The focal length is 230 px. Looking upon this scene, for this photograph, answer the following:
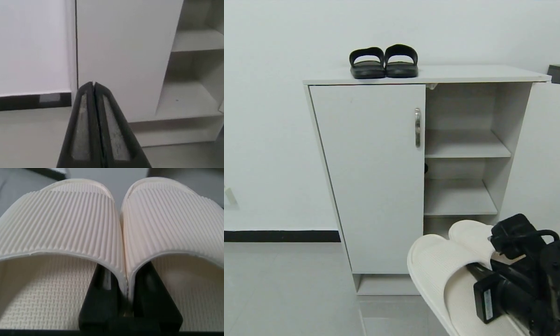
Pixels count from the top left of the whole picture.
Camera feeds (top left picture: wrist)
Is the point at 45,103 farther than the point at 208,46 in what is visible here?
Yes

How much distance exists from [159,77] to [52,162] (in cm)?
47.2

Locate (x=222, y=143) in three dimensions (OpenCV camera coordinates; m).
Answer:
(0.436, 0.240, 0.976)

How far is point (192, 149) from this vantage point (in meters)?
0.94

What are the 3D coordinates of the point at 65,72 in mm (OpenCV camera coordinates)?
(-197, -49, 946)

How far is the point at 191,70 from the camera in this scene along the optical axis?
3.369 feet

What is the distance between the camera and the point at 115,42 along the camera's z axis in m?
0.62

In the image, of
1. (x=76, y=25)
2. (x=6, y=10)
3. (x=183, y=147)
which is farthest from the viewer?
(x=183, y=147)

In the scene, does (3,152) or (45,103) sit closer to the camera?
(3,152)

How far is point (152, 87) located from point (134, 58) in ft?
0.41

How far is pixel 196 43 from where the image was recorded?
2.635 feet

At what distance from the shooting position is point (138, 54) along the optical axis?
65.5 centimetres

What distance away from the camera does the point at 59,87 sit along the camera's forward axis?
0.98 meters

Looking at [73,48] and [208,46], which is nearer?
[73,48]

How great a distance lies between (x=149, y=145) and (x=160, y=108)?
0.570 feet

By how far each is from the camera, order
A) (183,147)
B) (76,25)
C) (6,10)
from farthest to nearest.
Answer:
(183,147)
(6,10)
(76,25)

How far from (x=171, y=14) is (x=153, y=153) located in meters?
0.52

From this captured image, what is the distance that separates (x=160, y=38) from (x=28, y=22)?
0.47 m

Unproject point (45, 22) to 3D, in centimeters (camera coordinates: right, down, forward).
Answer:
(-24.5, -22.7, 82.2)

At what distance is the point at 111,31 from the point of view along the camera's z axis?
1.959 ft

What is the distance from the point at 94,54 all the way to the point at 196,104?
0.47 meters

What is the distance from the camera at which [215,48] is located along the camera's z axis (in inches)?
30.77

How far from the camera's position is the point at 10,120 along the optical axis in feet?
3.03
